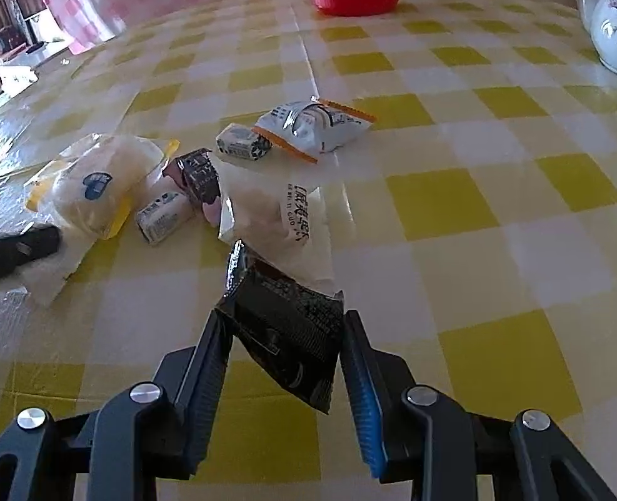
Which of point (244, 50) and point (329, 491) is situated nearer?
point (329, 491)

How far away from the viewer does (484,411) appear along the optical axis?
0.442ft

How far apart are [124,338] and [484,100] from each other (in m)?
0.325

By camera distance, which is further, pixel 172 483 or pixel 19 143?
pixel 19 143

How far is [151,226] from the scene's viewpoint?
0.699 ft

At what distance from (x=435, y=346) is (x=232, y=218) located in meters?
0.106

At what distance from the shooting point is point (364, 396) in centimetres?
8.3

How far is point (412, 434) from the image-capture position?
71mm

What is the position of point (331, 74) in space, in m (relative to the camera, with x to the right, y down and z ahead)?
(0.024, -0.175, 0.356)

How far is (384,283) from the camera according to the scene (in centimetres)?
18.4

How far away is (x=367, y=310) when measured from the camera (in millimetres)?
175

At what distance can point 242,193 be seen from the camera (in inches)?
7.24

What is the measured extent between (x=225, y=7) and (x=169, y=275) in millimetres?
694

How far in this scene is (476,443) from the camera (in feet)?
0.222

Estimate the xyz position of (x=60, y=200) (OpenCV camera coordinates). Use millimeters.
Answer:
(-156, -30, 206)

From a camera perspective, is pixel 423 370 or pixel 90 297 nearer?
pixel 423 370

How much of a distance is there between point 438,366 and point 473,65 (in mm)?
329
